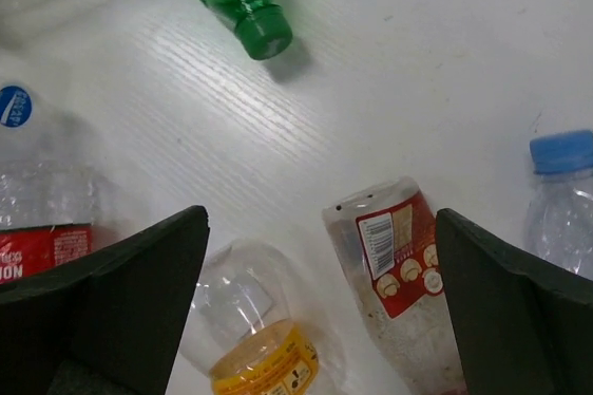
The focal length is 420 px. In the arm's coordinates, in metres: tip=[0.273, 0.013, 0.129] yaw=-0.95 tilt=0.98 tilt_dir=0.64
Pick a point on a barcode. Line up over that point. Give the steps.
Barcode: at (376, 229)
Going straight down, the gripper lands at: (329, 215)
Offset right in the picture ≈ 0.024 m
Offset up in the picture ≈ -0.007 m
Picture right, in the arm's axes = (cos(yaw), sin(yaw)) = (cos(-0.95), sin(-0.95)) = (0.582, -0.813)
Picture up, in the arm's axes = (-sin(yaw), cos(yaw)) = (0.813, 0.582)
Move = offset right × picture right + offset up × picture up = 0.024 × (0.582, -0.813) + (-0.007) × (0.813, 0.582) = (0.008, -0.024) m
New position = tip + move = (0.273, 0.013) + (0.008, -0.024) = (0.281, -0.011) m
Distance to move = √(0.008² + (-0.024)²) = 0.025 m
Lined up before moving (within 0.02 m)? 0.025 ≥ 0.02, so no
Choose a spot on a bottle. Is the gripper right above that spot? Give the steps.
Bottle: at (582, 229)
Going straight down, the gripper lands at: (329, 215)
Offset right in the picture ≈ 0.148 m
Offset up in the picture ≈ -0.009 m
Picture right, in the arm's axes = (cos(yaw), sin(yaw)) = (cos(-0.95), sin(-0.95)) = (0.582, -0.813)
Picture up, in the arm's axes = (-sin(yaw), cos(yaw)) = (0.813, 0.582)
Move = offset right × picture right + offset up × picture up = 0.148 × (0.582, -0.813) + (-0.009) × (0.813, 0.582) = (0.079, -0.126) m
New position = tip + move = (0.273, 0.013) + (0.079, -0.126) = (0.352, -0.113) m
Distance to move = √(0.079² + (-0.126)²) = 0.149 m
Lined up (within 0.02 m)? 0.149 ≥ 0.02, so no
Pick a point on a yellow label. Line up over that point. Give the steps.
Yellow label: at (268, 388)
Going straight down, the gripper lands at: (329, 215)
Offset right in the picture ≈ -0.030 m
Offset up in the picture ≈ -0.087 m
Picture right, in the arm's axes = (cos(yaw), sin(yaw)) = (cos(-0.95), sin(-0.95)) = (0.582, -0.813)
Picture up, in the arm's axes = (-sin(yaw), cos(yaw)) = (0.813, 0.582)
Move = offset right × picture right + offset up × picture up = -0.030 × (0.582, -0.813) + (-0.087) × (0.813, 0.582) = (-0.088, -0.026) m
New position = tip + move = (0.273, 0.013) + (-0.088, -0.026) = (0.185, -0.013) m
Distance to move = √((-0.088)² + (-0.026)²) = 0.092 m
Lined up before moving (within 0.02 m)? 0.092 ≥ 0.02, so no
